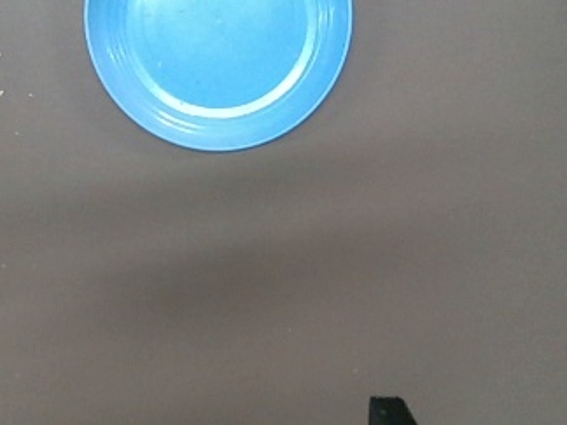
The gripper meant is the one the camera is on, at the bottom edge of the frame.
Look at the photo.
### how far do the fingers have to go forward to get to the blue plate @ (217, 6)
14.4 inches

### What is the lateral distance, with direction, from the gripper tips to the blue plate @ (217, 6)?
right by 0.5 inches

### How far is the blue plate @ (217, 6) displaced vertically from the end effector's aim, in the end effector frame?
up by 5.6 inches

